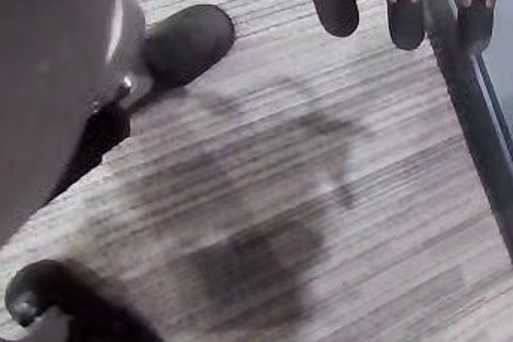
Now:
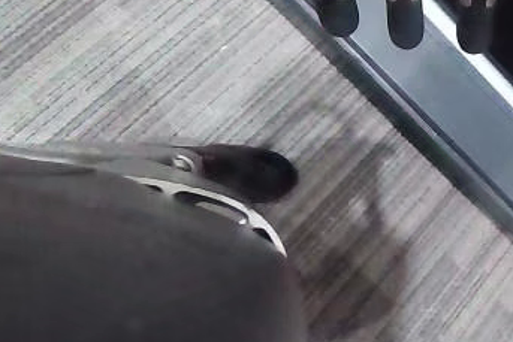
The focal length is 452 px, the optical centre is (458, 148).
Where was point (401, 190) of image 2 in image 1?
[445, 192]
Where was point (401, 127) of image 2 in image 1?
[469, 137]
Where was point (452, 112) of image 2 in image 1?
out of view
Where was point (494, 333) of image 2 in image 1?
out of view
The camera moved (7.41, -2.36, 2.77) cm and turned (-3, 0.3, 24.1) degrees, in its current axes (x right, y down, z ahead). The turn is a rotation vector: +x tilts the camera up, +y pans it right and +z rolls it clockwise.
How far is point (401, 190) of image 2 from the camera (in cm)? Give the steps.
In image 1: (445, 192)
Lens distortion: small
With the camera's turn undone = (445, 192) rotated by (3, -0.3, -24.1) degrees = (457, 171)
Disparity in x = 457 - 401 = 56 px
Pixels from centre = 457 - 458 = -1 px
Depth = (focal length * move right - pixels from centre * move ahead) / disparity = (452 * 7.41 - (-1) * 2.77) / 56 = (3349.32 - (-2.77)) / 56 = 3352.09 / 56 = 59.9 cm
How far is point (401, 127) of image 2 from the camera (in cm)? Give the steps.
In image 1: (469, 137)
Lens distortion: small
With the camera's turn undone = (469, 137) rotated by (3, -0.3, -24.1) degrees = (456, 111)
Disparity in x = 456 - 401 = 55 px
Pixels from centre = 456 - 458 = -2 px
Depth = (focal length * move right - pixels from centre * move ahead) / disparity = (452 * 7.41 - (-2) * 2.77) / 55 = (3349.32 - (-5.54)) / 55 = 3354.86 / 55 = 61.0 cm
